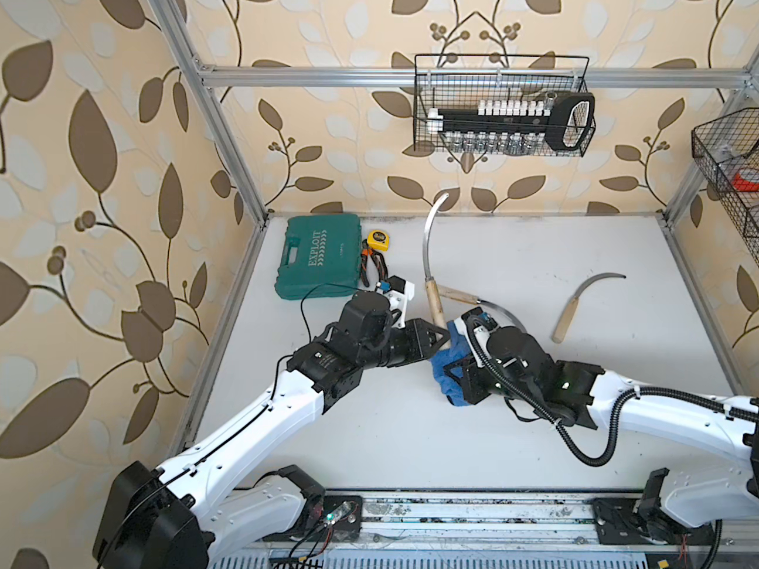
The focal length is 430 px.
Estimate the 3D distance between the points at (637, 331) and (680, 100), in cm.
54.1
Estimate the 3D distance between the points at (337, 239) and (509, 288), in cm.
45.4
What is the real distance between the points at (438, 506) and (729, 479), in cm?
47.2
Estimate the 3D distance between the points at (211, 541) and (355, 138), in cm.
85.9
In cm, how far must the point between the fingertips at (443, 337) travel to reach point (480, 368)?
10.2
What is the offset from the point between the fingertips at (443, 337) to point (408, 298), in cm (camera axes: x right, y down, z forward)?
-6.0, -7.3, -3.8
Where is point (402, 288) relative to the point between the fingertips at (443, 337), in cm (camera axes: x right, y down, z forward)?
-7.1, -9.1, -3.7
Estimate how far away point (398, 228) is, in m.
1.223
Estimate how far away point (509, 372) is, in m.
0.614
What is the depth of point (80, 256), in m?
0.662
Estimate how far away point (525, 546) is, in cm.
73.2
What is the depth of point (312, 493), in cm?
64.9
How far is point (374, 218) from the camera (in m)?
1.233
